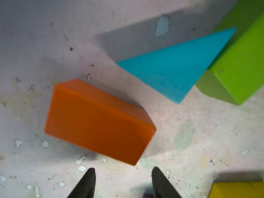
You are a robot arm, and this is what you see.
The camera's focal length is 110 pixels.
I want to know how far the surface at [184, 130] is from the camera.
A) 0.159 m
B) 0.098 m
B
Give me the depth of the surface at [219, 19].
A) 0.076 m
B) 0.151 m
C) 0.107 m
A
please estimate depth for the surface at [71, 19]
A) 0.067 m
B) 0.029 m
C) 0.019 m
D) 0.044 m
A
I'd like the distance from the camera to the surface at [163, 121].
A) 0.155 m
B) 0.094 m
B
Camera-to-surface at [227, 120] range?
A) 0.070 m
B) 0.035 m
C) 0.050 m
D) 0.100 m
D
Where along the depth axis is the surface at [60, 142], counting from the camera?
A) 0.042 m
B) 0.020 m
C) 0.090 m
D) 0.009 m
C
Say the depth of the surface at [176, 108].
A) 0.190 m
B) 0.091 m
B
distance from the surface at [176, 108] to the surface at [60, 142]?
A) 0.027 m
B) 0.052 m
C) 0.101 m
D) 0.014 m
C
